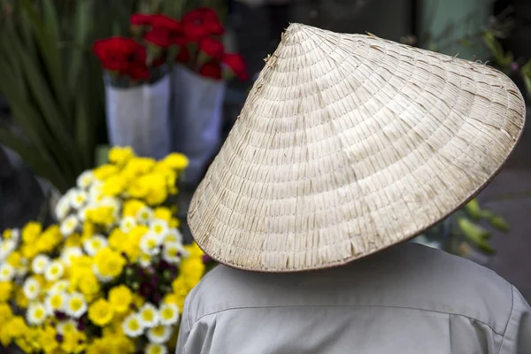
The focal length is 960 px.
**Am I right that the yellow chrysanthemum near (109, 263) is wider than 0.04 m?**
Yes

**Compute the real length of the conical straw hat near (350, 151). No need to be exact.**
0.4 m

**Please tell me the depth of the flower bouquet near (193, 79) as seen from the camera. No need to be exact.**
2.0 m

